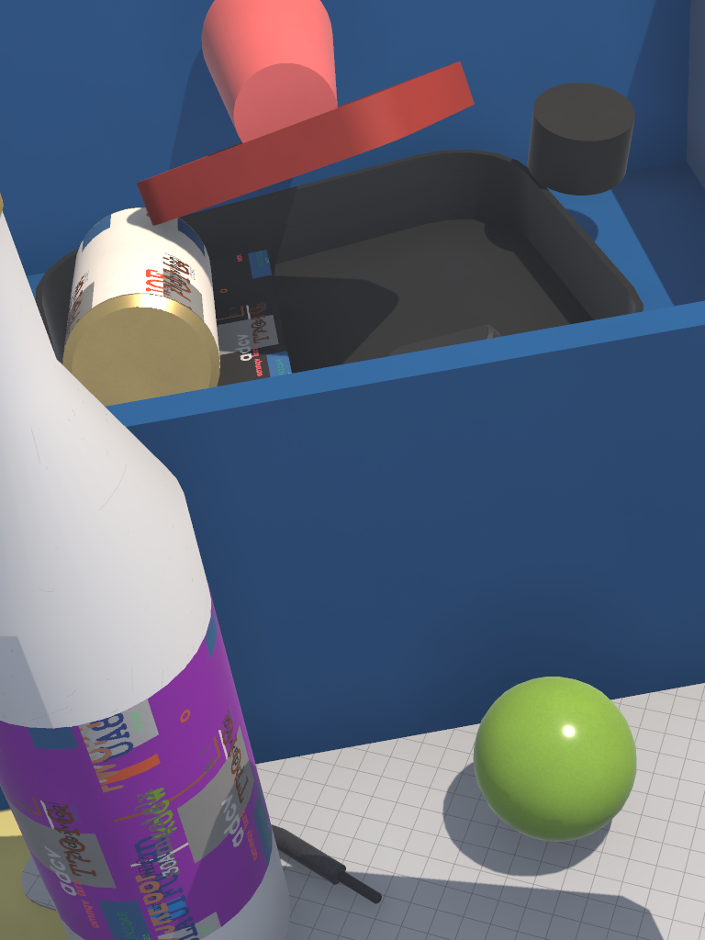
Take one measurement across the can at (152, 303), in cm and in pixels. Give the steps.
True size ≈ 6.7 cm
Edge pixels: (69, 312), (213, 297)
Apparent size = √((213 − 69)² + (312 − 297)²) = 145 px
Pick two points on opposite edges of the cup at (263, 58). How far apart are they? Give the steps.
True size ≈ 6.7 cm
Edge pixels: (213, 77), (332, 33)
Apparent size = √((332 − 213)² + (77 − 33)²) = 127 px
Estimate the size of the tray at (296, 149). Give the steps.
True size ≈ 15.8 cm
Edge pixels: (145, 206), (467, 86)
Apparent size = √((467 − 145)² + (206 − 86)²) = 344 px
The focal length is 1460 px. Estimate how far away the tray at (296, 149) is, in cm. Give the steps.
Depth = focal length × true size / apparent size = 1460 × 15.8 / 344 = 67.1 cm
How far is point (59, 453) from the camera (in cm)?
35.9
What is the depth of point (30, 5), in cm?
75.8
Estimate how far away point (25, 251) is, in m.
0.847
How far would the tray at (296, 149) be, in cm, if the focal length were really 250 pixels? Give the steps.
Depth = focal length × true size / apparent size = 250 × 15.8 / 344 = 11.5 cm
